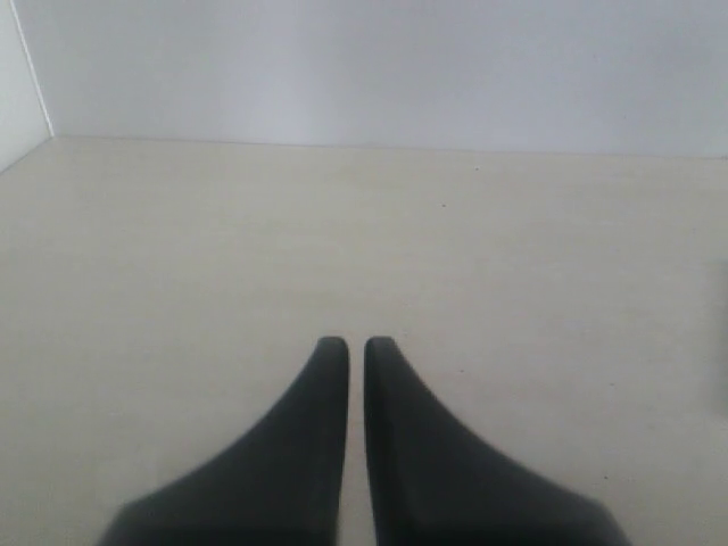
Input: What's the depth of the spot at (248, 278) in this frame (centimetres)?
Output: 44.4 centimetres
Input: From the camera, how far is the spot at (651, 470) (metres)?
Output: 0.306 metres
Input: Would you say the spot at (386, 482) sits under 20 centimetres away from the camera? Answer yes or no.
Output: yes
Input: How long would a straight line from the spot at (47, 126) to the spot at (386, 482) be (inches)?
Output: 27.7 inches
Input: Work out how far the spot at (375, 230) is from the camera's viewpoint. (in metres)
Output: 0.503 metres
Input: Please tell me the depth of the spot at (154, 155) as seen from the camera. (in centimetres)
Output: 62.8 centimetres
